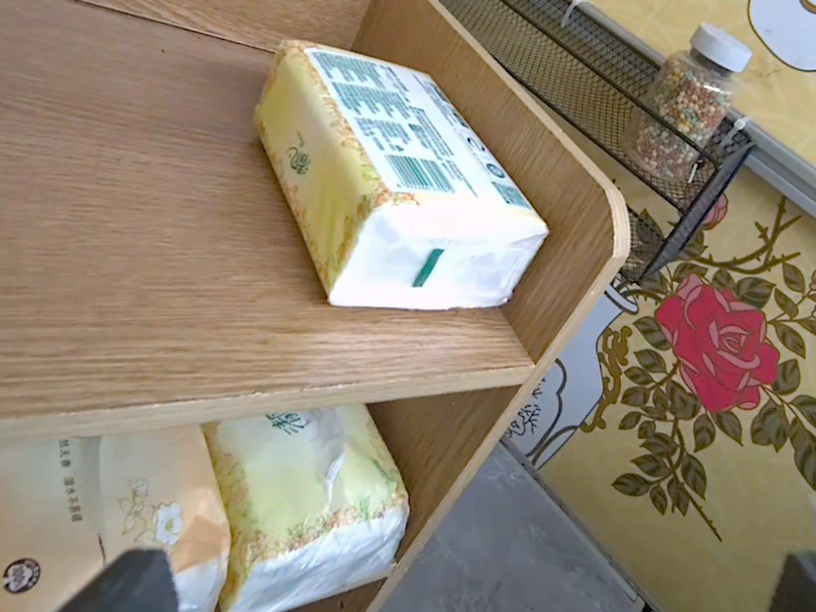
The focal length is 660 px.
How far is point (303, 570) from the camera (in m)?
0.295
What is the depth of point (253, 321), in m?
0.231
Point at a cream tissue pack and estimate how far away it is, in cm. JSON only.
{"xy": [422, 229], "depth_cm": 24.6}
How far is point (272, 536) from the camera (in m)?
0.284
